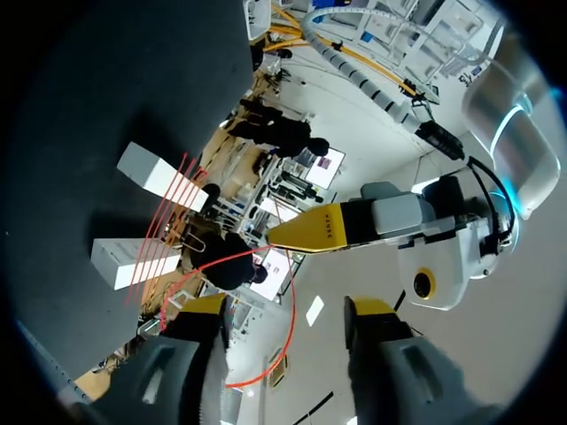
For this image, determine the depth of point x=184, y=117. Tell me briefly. 37 cm.
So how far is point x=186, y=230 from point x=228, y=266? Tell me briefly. About 116 cm apart.
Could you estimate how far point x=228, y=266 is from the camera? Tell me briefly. Looks like 144 cm.
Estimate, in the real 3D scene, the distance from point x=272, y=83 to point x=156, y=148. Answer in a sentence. The distance is about 249 cm.
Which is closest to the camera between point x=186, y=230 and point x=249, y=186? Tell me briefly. Point x=186, y=230, by the look of it.
